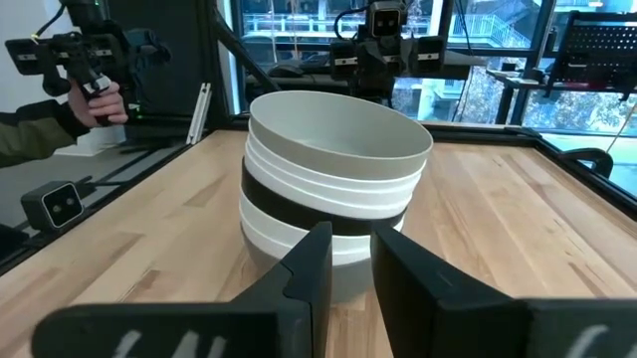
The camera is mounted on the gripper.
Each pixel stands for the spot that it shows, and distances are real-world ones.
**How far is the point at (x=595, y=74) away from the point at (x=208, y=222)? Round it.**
about 2.60 m

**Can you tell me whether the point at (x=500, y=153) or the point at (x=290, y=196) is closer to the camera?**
the point at (x=290, y=196)

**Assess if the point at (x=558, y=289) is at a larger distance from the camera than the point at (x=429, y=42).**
no

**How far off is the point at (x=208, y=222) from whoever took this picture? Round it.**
about 0.41 m

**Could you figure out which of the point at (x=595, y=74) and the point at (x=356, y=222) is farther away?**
the point at (x=595, y=74)

